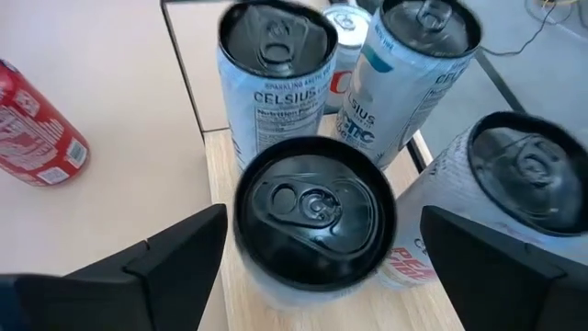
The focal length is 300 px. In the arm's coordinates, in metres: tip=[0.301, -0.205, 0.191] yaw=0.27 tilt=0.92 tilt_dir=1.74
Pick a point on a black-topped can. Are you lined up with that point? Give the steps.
Black-topped can: pixel (314, 221)
Spot straight below the gripper: (325, 217)
Offset right in the image ≈ -0.007 m
Offset up in the image ≈ -0.005 m
Image right, in the arm's axes = (cos(yaw), sin(yaw)) = (cos(0.27), sin(0.27)) = (0.964, 0.267)
Image up, in the arm's axes = (-sin(yaw), cos(yaw)) = (-0.267, 0.964)
Move = offset right * image right + offset up * image up = -0.007 * (0.964, 0.267) + (-0.005) * (-0.267, 0.964) = (-0.005, -0.007) m
New position = tip + move = (0.301, -0.205) + (-0.005, -0.007) = (0.296, -0.212) m
Length of the move = sqrt((-0.005)^2 + (-0.007)^2) = 0.009 m
Lined up (within 0.02 m)? 0.009 < 0.02, so yes
